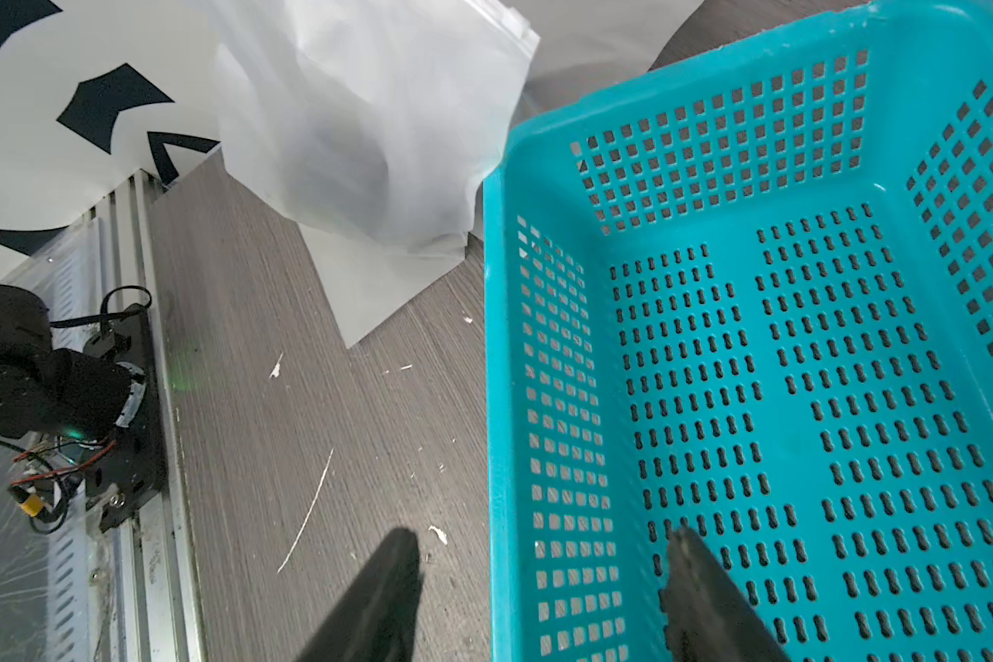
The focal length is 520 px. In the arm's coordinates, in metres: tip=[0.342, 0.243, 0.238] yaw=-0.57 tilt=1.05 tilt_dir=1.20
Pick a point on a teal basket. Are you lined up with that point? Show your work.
Teal basket: at (863, 334)
Spot straight below the gripper: (692, 585)
Offset right in the picture ≈ 0.111 m
Offset up in the picture ≈ 0.114 m
Picture right, in the arm's axes = (cos(yaw), sin(yaw)) = (cos(-0.57), sin(-0.57)) = (0.842, -0.540)
Picture up, in the arm's axes = (-sin(yaw), cos(yaw)) = (0.540, 0.842)
Move = offset right × picture right + offset up × picture up = 0.111 × (0.842, -0.540) + 0.114 × (0.540, 0.842) = (0.155, 0.036) m
New position = tip + move = (0.342, 0.243) + (0.155, 0.036) = (0.497, 0.279) m
Length of the move = √(0.155² + 0.036²) = 0.159 m
Lined up (within 0.02 m)? 0.159 ≥ 0.02, so no
